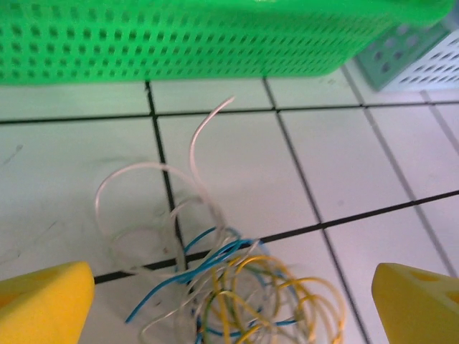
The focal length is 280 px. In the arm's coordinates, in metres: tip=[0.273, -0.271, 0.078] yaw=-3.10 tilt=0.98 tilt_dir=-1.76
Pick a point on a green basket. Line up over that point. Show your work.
Green basket: pixel (56, 41)
Spot straight below the gripper: (189, 293)
Gap right in the picture ≈ -0.085 m
Gap up in the picture ≈ 0.109 m
Picture right, in the arm's axes = (cos(yaw), sin(yaw)) = (cos(-3.10), sin(-3.10)) = (-0.999, -0.042)
Picture up, in the arm's axes = (-sin(yaw), cos(yaw)) = (0.042, -0.999)
Move = gap right × picture right + gap up × picture up = -0.085 × (-0.999, -0.042) + 0.109 × (0.042, -0.999) = (0.089, -0.105) m
New position = tip + move = (0.273, -0.271) + (0.089, -0.105) = (0.362, -0.376) m
Length of the move = √(0.089² + (-0.105)²) = 0.138 m
Lined up already (within 0.02 m)? 0.138 ≥ 0.02, so no
